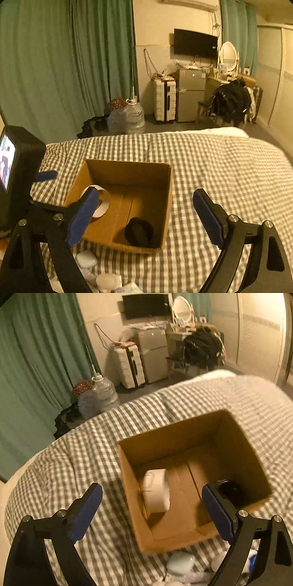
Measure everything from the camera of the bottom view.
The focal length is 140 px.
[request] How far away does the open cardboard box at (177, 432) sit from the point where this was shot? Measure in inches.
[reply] approximately 10.1 inches
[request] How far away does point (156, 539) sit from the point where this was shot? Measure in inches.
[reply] approximately 8.5 inches
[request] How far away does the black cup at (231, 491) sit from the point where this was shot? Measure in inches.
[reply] approximately 8.1 inches
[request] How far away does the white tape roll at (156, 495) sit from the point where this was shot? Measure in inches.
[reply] approximately 7.7 inches
